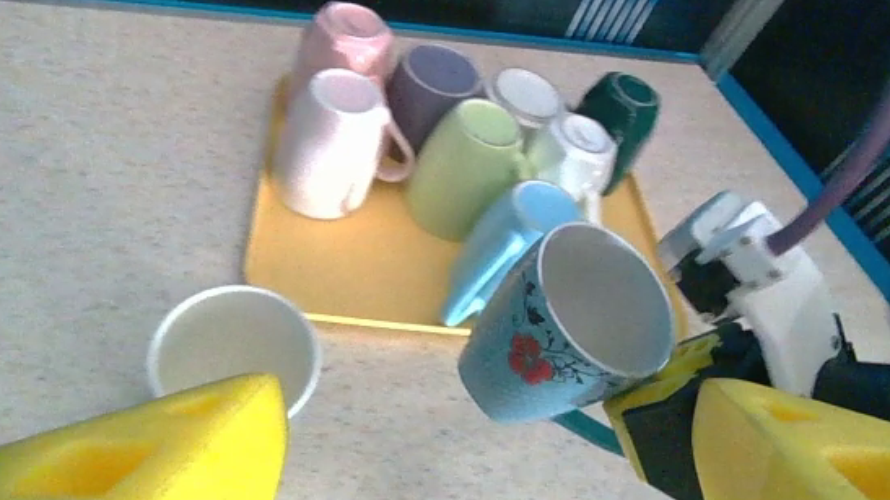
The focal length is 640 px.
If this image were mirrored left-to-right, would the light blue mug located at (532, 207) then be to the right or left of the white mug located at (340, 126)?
left

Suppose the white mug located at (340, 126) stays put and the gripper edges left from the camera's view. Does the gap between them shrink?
yes

